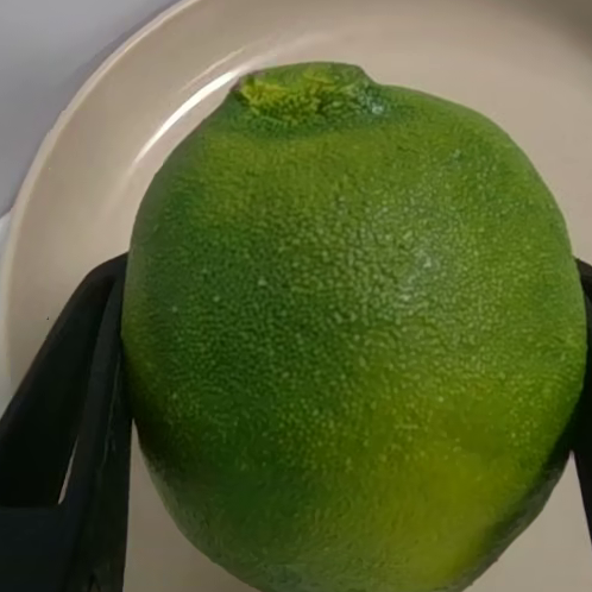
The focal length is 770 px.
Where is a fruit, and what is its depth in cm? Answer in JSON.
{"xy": [353, 295], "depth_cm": 8.5}
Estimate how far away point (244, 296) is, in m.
0.089
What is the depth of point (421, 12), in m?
0.270
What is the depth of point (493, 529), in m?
0.095
